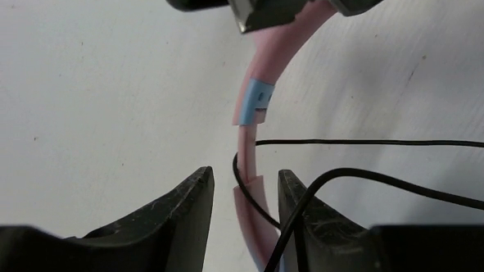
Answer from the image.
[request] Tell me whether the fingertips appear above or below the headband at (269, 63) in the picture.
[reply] In the picture, the fingertips are below the headband at (269, 63).
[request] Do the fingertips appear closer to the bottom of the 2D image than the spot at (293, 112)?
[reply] Yes.
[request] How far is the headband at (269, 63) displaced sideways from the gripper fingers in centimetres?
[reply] The lateral shift required before the jaws line up with the headband at (269, 63) is 1.1 centimeters to the right.
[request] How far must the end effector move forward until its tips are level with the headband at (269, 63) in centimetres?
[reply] Along the gripper's pointing direction, the headband at (269, 63) lies ahead of the fingertips by 3.6 centimeters.
